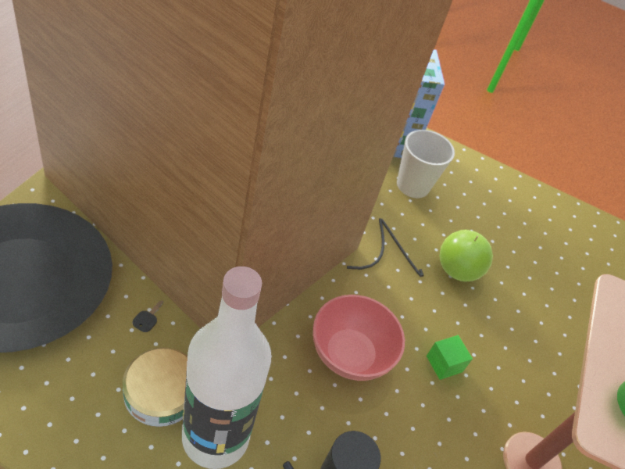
Question: What distance separates the bottle at (226, 375) from the cube at (449, 357) in mm?
Answer: approximately 356mm

Question: How far from the camera would you say the cube at (449, 357) is in mm?
Answer: approximately 808mm

Question: From this vantage point, how far off is the key at (147, 319) in mm?
Answer: approximately 801mm

